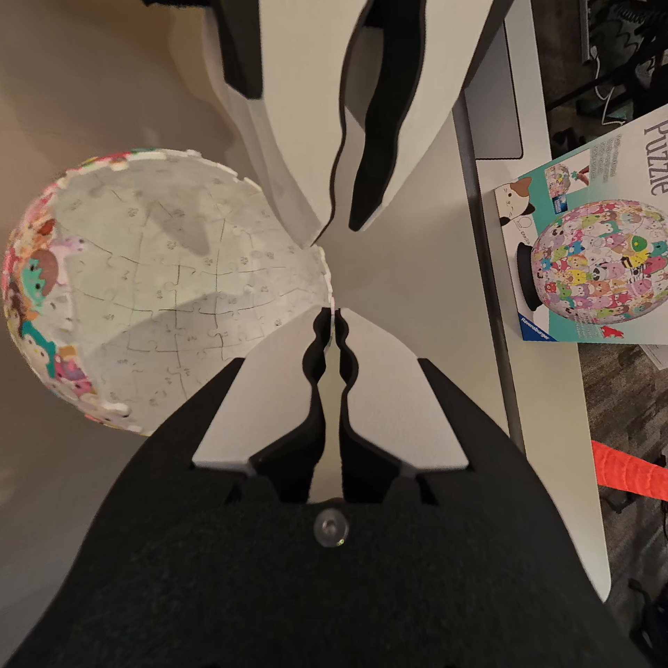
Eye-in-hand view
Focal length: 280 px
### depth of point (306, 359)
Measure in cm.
9.4 cm

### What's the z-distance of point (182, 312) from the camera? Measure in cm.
16.3 cm

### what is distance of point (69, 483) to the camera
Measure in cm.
17.0 cm

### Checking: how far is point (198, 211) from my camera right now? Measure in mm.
135 mm

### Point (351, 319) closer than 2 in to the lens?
no

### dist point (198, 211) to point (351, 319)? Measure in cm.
9.3 cm

